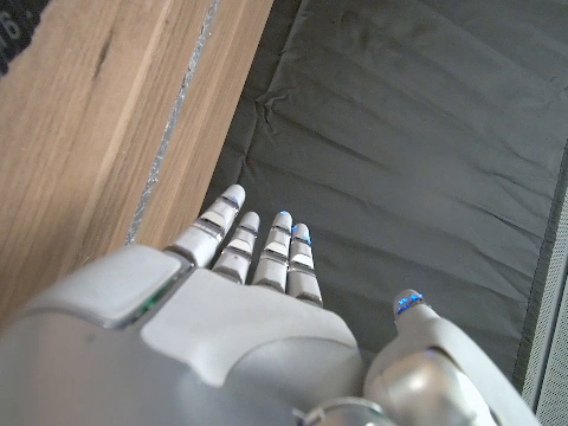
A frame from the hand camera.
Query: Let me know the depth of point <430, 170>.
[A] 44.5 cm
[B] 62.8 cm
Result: B
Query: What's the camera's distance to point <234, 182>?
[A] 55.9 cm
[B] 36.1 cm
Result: A
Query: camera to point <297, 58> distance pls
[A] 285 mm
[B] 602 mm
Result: B
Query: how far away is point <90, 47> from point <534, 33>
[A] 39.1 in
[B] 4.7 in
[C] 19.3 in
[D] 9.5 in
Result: A
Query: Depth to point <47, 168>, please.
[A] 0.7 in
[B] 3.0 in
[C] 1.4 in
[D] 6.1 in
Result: D
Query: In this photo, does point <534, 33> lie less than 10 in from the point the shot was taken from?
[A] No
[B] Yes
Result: A
